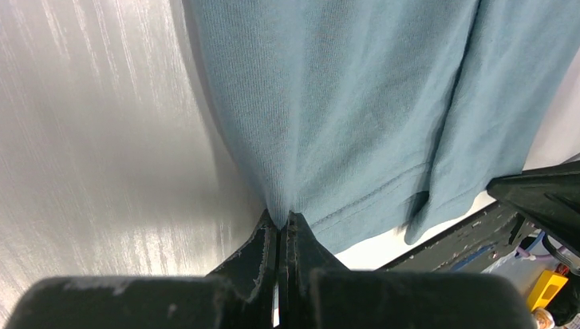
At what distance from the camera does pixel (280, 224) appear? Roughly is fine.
approx. 12 cm
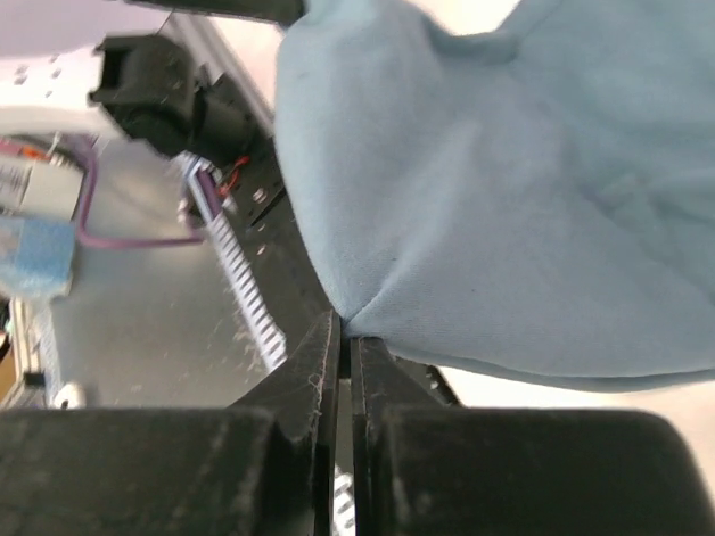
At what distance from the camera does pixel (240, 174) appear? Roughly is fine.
approx. 50 cm
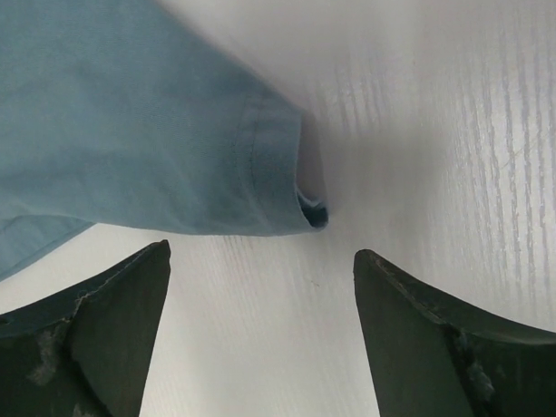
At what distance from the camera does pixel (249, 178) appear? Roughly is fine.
approx. 17 cm
